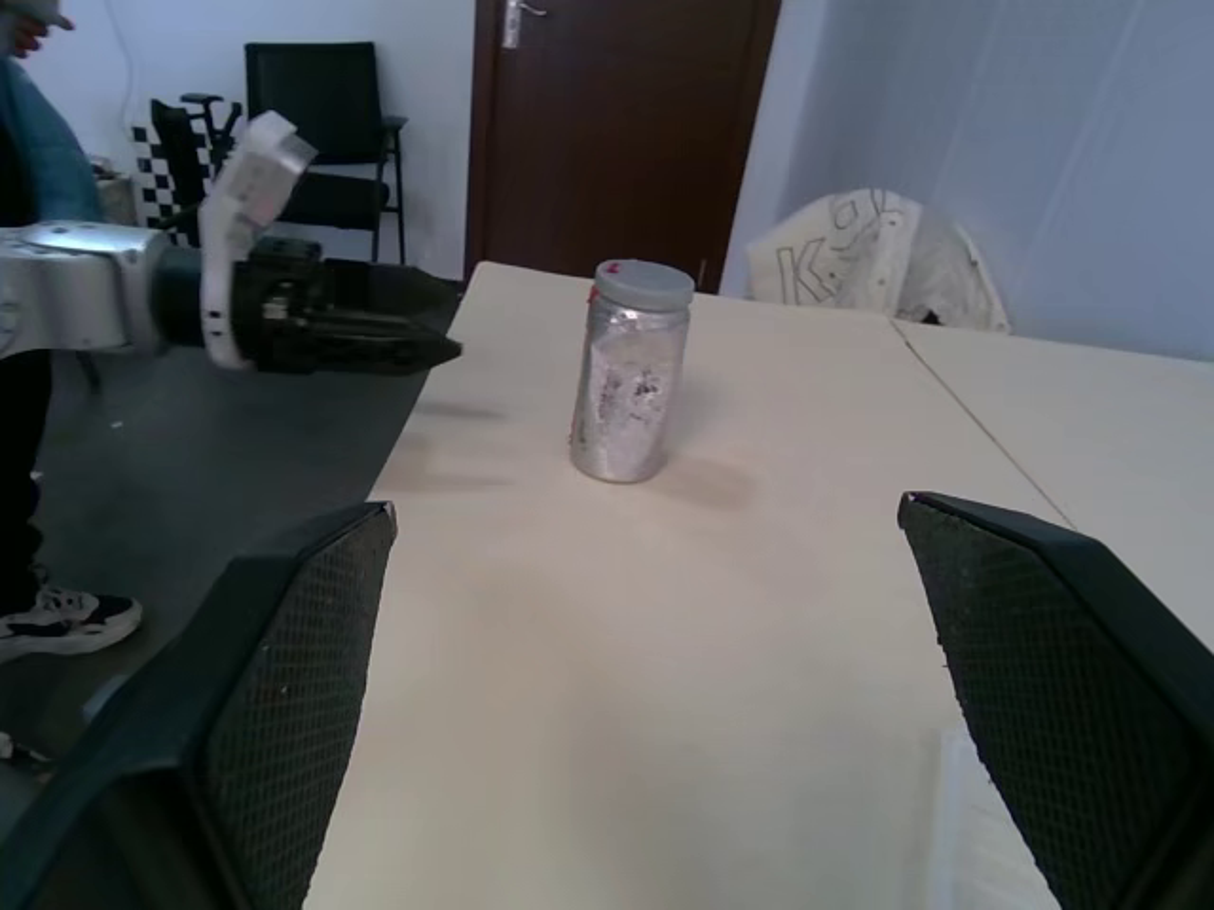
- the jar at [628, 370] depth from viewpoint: 38.1 centimetres
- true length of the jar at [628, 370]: 11.6 centimetres
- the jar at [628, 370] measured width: 5.2 centimetres
